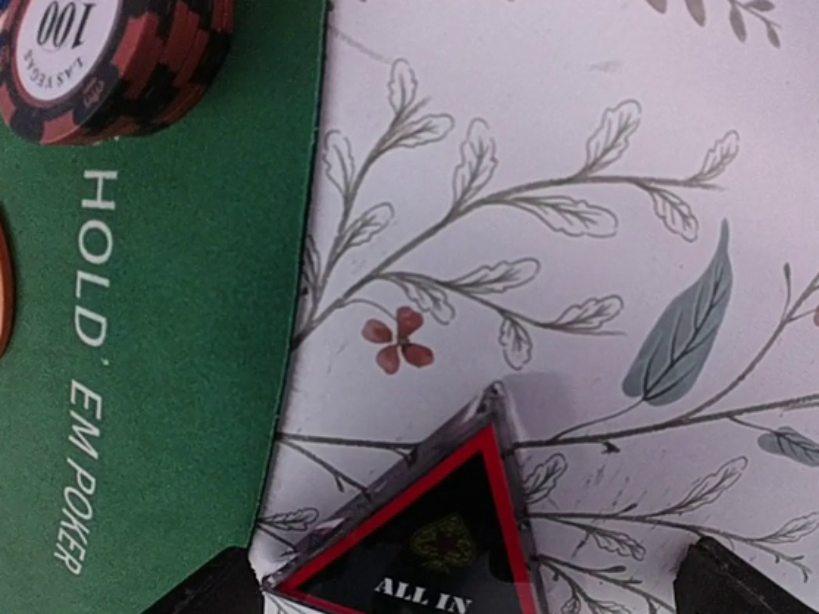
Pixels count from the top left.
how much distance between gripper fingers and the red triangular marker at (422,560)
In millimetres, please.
14 mm, roughly.
